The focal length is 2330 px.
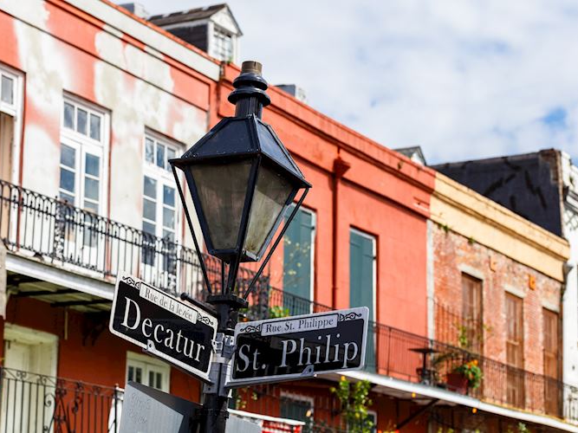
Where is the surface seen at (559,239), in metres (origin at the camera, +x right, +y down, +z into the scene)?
(5.53, 0.47, 47.69)

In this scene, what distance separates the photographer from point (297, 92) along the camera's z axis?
40306 millimetres

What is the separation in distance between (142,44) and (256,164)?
20362 mm

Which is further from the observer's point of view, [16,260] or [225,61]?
[225,61]

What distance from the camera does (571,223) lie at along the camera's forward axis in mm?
49278

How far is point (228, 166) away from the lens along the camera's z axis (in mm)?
9847

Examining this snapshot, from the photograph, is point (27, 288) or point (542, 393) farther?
point (542, 393)

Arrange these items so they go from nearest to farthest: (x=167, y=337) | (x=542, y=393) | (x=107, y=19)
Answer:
(x=167, y=337)
(x=107, y=19)
(x=542, y=393)

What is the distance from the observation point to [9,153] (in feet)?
86.2

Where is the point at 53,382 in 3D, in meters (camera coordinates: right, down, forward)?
(-2.68, 1.88, 26.48)

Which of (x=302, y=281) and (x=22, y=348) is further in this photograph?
(x=302, y=281)

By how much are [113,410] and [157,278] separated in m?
2.29

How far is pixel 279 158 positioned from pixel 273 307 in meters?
21.2

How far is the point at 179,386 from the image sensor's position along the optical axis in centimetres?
3029

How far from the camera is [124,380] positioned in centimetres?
2905

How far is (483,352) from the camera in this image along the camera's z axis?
42.6 metres

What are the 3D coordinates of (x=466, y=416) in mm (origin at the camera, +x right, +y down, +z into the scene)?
(3159, 3568, 41496)

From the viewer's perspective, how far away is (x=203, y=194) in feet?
32.5

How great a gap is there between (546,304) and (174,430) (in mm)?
38384

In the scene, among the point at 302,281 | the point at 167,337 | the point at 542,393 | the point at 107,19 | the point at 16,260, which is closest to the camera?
the point at 167,337

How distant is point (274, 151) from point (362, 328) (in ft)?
2.95

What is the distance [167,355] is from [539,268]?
1490 inches

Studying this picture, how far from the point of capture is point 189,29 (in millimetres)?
38527
